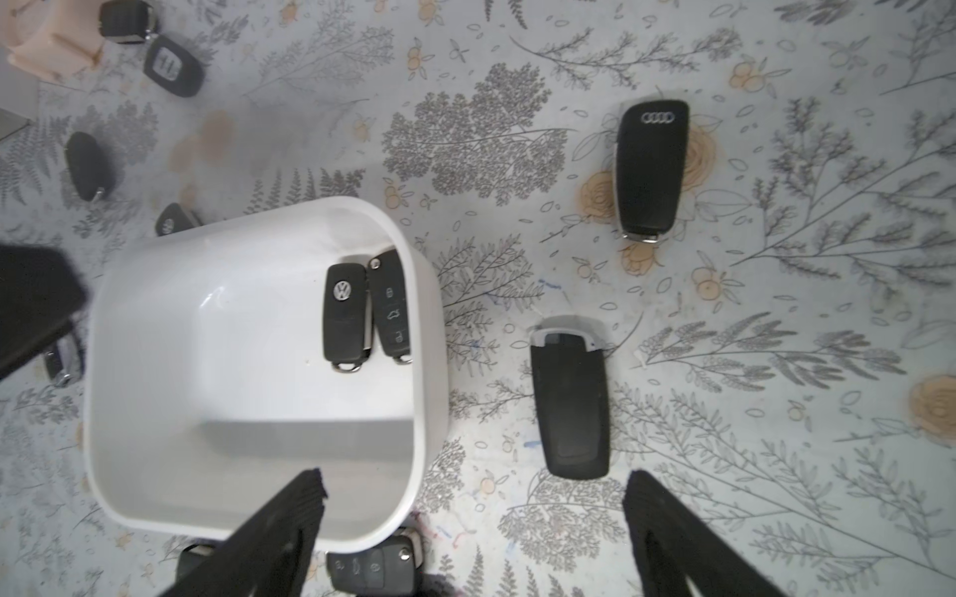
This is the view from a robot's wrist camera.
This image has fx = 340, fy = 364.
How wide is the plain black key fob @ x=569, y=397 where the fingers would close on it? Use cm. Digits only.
3.9
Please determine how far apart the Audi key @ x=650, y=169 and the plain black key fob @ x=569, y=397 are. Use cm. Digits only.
12.0
